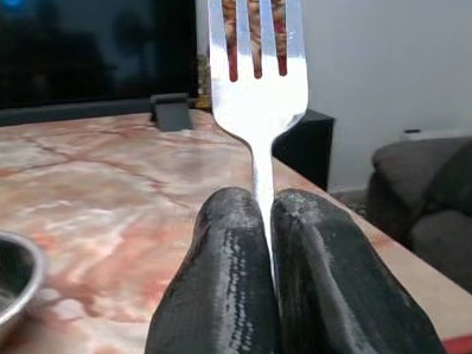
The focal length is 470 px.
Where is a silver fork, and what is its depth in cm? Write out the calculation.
Location: (255, 109)
Opposite edges: (212, 108), (306, 103)
Span in pixels = √((306 − 212)² + (108 − 103)²) = 94 px
Real span ≈ 2.3 cm
Depth = focal length × real span ÷ span in pixels = 470 × 2.3 ÷ 94 = 11.5 cm
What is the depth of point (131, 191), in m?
0.607
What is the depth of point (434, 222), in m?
0.954
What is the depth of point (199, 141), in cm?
82.7
